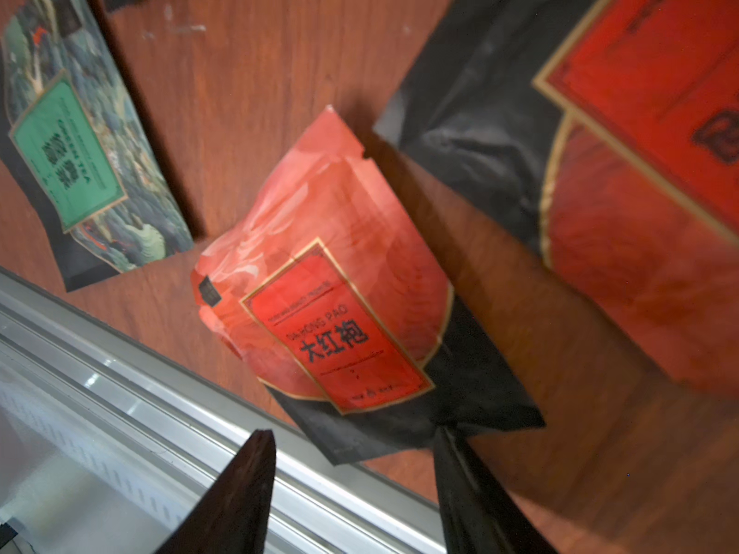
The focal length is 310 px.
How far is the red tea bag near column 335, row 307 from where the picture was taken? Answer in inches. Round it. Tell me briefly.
Close to 3 inches.

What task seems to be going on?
The gripper seems to be reaching to pick up a small packet from the surface.

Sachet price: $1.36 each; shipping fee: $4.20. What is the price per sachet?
Each sachet costs $1.36.

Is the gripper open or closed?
It is open.

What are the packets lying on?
The packets are lying on a brown wood-grain surface.

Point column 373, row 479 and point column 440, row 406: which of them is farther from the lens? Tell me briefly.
I think point column 373, row 479.

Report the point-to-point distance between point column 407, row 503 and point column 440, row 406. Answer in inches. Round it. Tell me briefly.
I get 2 inches.

